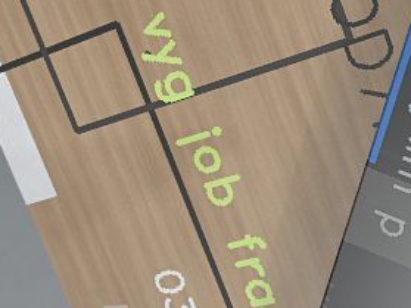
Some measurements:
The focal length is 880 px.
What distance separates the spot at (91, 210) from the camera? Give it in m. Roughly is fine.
0.29 meters

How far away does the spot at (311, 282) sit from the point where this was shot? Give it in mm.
265 millimeters

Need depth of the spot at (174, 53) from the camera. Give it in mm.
262 millimeters

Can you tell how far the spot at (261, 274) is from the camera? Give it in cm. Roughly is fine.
27 centimeters

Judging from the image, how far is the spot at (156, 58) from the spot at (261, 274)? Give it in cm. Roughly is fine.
7 centimeters

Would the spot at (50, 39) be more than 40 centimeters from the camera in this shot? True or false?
False

